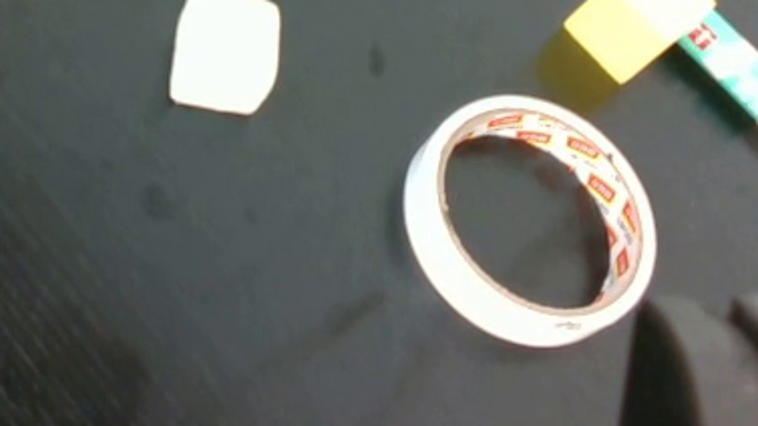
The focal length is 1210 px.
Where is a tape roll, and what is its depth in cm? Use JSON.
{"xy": [533, 123], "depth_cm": 47.9}
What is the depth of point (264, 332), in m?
0.425
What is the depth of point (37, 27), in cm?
46.1
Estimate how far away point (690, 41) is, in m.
0.534
